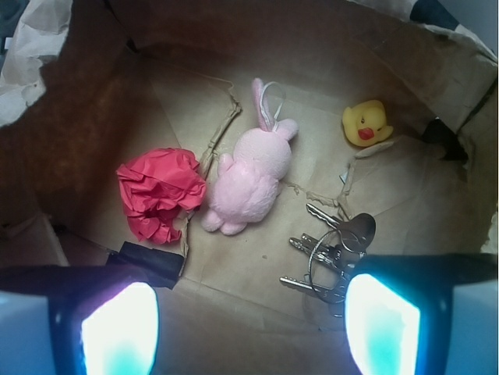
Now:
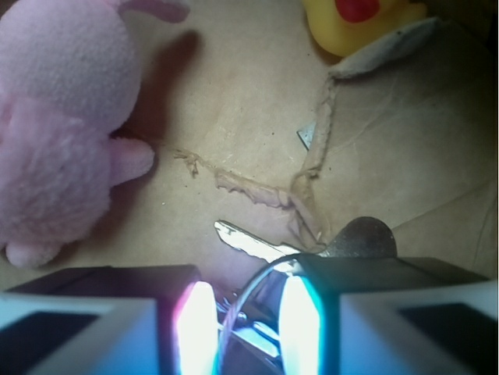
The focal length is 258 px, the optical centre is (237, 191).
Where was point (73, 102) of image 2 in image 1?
[277, 174]
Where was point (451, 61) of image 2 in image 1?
[402, 147]
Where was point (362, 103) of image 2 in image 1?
[366, 165]
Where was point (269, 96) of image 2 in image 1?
[327, 160]
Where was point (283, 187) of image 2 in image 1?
[335, 198]
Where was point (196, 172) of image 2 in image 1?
[298, 192]
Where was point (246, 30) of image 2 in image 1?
[316, 130]
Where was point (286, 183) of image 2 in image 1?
[335, 197]
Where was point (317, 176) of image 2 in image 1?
[348, 194]
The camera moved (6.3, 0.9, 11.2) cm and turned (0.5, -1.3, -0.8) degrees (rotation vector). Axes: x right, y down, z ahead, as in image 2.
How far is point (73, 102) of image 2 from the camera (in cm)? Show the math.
Match in image 1: (277, 174)
Lens distortion: too large to triangulate
Depth by eye: about 5.0 cm
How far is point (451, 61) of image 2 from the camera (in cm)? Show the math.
Match in image 1: (402, 147)
Lens distortion: too large to triangulate
Depth by eye: about 6.7 cm
